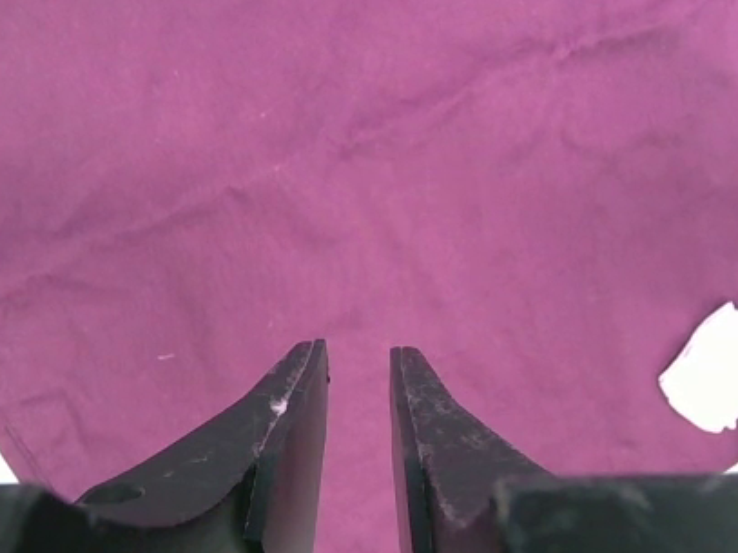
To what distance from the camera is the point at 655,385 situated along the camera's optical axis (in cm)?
43.0

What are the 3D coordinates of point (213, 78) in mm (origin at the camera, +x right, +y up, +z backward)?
(-66, 84, -301)

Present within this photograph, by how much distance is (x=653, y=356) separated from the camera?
1.393 feet

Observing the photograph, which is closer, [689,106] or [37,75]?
[37,75]

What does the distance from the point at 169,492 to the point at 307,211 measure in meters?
0.26

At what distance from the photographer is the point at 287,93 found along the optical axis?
31.4cm

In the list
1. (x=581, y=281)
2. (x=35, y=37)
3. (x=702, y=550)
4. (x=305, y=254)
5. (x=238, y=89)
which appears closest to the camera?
(x=702, y=550)

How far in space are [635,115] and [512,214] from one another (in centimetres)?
9.2

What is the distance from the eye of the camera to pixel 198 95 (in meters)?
0.30

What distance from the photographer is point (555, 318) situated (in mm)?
392

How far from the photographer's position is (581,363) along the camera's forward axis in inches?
15.96

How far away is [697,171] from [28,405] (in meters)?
0.37

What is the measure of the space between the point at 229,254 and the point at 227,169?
1.49 inches

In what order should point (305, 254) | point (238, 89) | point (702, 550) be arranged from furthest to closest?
point (305, 254) → point (238, 89) → point (702, 550)

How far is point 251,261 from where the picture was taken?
1.062 feet

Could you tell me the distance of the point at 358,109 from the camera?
0.33m

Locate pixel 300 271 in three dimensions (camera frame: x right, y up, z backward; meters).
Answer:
(-0.032, 0.003, -0.333)

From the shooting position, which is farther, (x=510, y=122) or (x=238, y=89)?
(x=510, y=122)

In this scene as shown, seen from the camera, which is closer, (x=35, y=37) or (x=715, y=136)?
(x=35, y=37)

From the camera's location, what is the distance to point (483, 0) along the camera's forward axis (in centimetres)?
33.7

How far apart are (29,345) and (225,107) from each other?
0.423 feet

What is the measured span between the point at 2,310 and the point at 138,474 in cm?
24.1

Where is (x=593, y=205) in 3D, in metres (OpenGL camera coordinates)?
(0.123, 0.039, -0.386)
